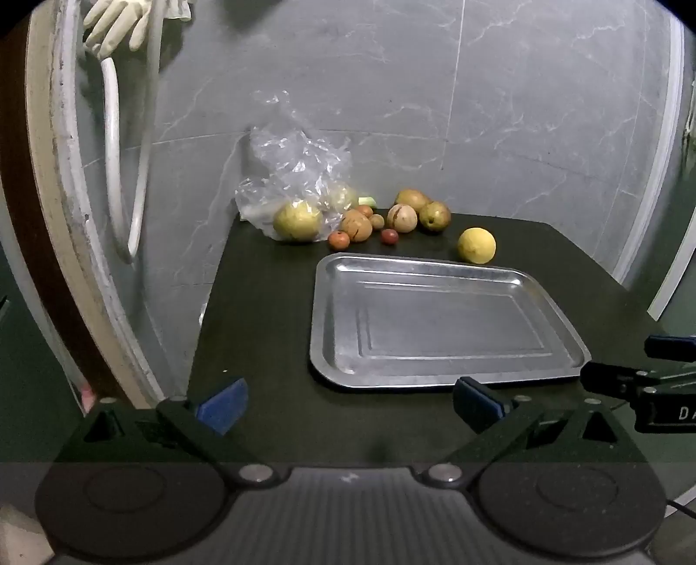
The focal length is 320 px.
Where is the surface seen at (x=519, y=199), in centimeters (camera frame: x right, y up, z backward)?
(35.9, 20.8, -60.8)

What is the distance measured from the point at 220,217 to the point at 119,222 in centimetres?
24.9

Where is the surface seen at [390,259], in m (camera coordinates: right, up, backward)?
(0.046, 0.044, -0.387)

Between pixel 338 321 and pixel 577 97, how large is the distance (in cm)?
71.0

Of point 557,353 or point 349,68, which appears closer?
point 557,353

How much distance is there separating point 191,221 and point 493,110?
0.60m

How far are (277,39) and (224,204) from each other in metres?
0.30

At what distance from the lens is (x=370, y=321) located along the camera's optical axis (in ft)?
1.05

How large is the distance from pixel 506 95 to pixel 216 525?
67.9 centimetres

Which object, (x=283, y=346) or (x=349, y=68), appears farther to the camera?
(x=349, y=68)

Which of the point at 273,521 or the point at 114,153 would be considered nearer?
the point at 273,521

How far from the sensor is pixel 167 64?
346mm

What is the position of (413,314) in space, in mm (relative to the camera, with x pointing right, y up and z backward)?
(64, -20, -336)

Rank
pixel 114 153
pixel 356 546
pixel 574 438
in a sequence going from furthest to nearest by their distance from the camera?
pixel 114 153, pixel 574 438, pixel 356 546

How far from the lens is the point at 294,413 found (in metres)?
0.22

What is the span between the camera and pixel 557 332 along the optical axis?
0.33 meters

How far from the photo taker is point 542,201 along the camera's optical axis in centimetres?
62.0

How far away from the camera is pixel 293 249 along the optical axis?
16.52 inches

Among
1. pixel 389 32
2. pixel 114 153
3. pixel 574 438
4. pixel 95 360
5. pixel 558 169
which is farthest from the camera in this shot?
pixel 558 169

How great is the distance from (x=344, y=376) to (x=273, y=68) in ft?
1.50

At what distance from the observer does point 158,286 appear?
58.7 centimetres

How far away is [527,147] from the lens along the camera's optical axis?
541mm

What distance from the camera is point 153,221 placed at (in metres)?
0.50
